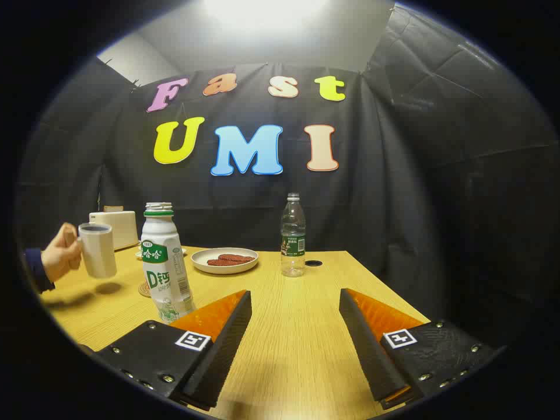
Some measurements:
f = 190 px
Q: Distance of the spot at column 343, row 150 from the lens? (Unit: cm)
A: The camera is 86.5 cm from the spot at column 343, row 150.
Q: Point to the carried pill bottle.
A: I'd need a view that shows the carried pill bottle, and this one doesn't.
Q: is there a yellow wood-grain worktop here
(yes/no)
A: yes
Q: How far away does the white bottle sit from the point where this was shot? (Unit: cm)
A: 17.5 cm from the camera.
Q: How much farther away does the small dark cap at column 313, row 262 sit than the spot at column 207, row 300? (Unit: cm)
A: Depth difference is 25.3 cm.
